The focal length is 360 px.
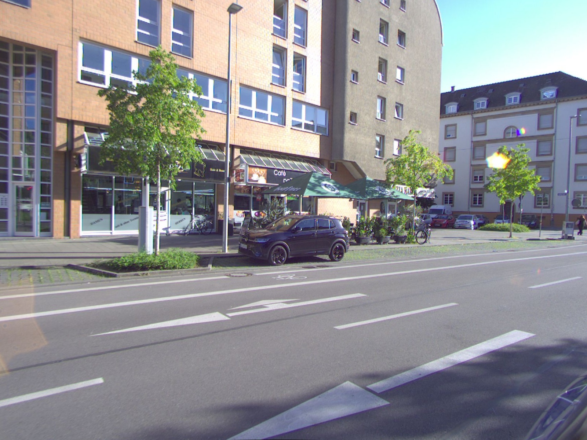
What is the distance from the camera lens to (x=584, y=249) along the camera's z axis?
1925 centimetres

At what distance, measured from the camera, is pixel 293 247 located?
12.0m

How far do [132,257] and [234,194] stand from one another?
1567cm

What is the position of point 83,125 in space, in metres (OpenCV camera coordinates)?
(-8.73, -3.75, 14.65)

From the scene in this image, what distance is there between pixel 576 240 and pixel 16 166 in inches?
1297

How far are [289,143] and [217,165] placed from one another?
5.60m

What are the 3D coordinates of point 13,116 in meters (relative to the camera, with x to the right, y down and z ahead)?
(-11.25, -3.98, 14.04)

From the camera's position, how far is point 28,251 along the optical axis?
11.1 meters

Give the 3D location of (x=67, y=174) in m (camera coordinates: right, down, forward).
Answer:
(-9.51, -1.83, 14.84)

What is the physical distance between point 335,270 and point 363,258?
11.5 ft

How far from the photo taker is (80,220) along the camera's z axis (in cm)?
1537

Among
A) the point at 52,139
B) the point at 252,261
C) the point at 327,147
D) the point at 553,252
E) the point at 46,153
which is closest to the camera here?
the point at 252,261

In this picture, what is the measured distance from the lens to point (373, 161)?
87.4 feet

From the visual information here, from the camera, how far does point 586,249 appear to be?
63.3 ft

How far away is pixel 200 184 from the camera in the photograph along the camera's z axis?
68.9 feet

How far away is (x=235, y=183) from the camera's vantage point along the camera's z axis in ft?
66.6

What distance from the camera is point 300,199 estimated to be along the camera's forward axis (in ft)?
79.1

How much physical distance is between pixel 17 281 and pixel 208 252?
229 inches

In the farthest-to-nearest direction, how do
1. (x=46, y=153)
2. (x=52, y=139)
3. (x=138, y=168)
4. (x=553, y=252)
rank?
(x=553, y=252), (x=46, y=153), (x=52, y=139), (x=138, y=168)

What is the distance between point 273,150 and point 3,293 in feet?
53.6

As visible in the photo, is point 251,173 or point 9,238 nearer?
point 9,238

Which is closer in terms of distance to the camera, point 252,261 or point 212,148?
point 252,261

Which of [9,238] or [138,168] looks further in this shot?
[9,238]
